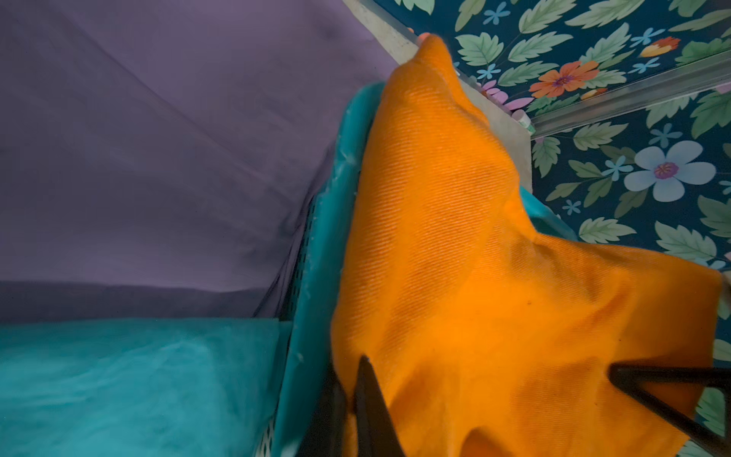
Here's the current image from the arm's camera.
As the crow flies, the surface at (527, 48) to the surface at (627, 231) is 0.34 m.
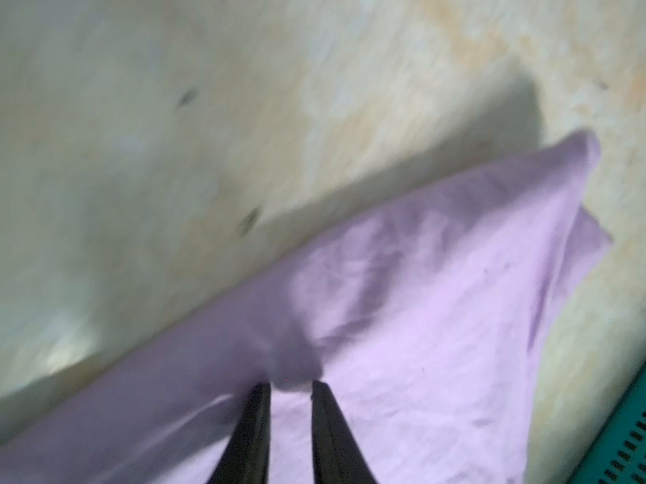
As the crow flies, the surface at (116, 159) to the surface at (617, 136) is 0.21 m.
